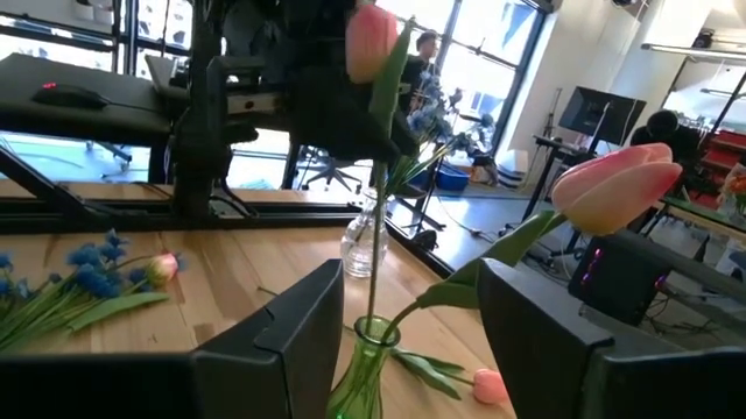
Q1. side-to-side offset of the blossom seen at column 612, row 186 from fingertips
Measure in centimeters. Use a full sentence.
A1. I need to move sideways to line up with the blossom seen at column 612, row 186, and the move is 7.9 cm to the right.

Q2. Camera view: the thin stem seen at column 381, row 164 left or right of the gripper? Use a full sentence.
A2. With respect to the fingers, the thin stem seen at column 381, row 164 is located on the left.

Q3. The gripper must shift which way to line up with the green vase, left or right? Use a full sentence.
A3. For alignment with the green vase, the direction of travel is left.

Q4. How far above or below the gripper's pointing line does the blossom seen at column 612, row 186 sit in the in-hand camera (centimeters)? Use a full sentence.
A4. Viewed through the wrist-mounted camera, the blossom seen at column 612, row 186 is displaced vertically from the gripper's boresight by 1.3 cm up.

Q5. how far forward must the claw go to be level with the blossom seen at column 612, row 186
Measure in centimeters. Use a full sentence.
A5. Moving straight along its axis, the tool tip reaches the level of the blossom seen at column 612, row 186 after 4.5 cm.

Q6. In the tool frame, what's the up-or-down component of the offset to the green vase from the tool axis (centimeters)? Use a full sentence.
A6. In the wrist view, the vertical jog that puts the tool tip in line with the green vase is 15.1 cm down.

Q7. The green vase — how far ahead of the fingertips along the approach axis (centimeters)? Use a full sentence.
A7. Measured along the approach axis, the fingertips are short of the green vase by 13.0 cm.

